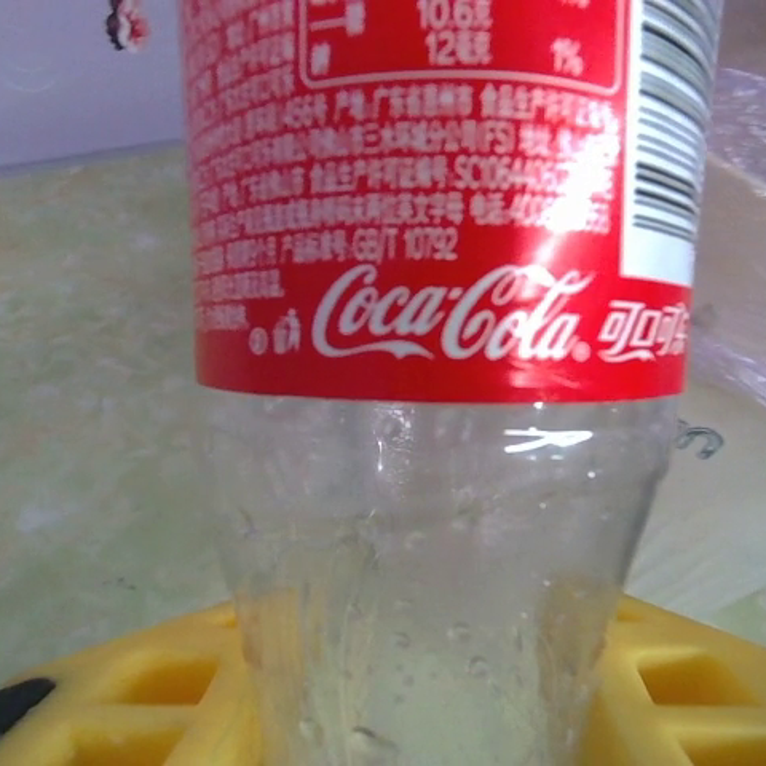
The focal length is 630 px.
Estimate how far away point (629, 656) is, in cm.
6.9
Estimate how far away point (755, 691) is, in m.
0.062
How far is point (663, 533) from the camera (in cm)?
20.3
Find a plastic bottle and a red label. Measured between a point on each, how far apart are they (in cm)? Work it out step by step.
Plastic bottle: at (439, 422), depth: about 6.1 cm
Red label: at (410, 176), depth: about 5.8 cm
Offset across the image: about 2.3 cm
Depth offset = 6.1 - 5.8 = 0.3 cm
Distance = sqrt(offset across the image^2 + depth offset^2) = sqrt(2.3^2 + 0.3^2) = 2.3 cm
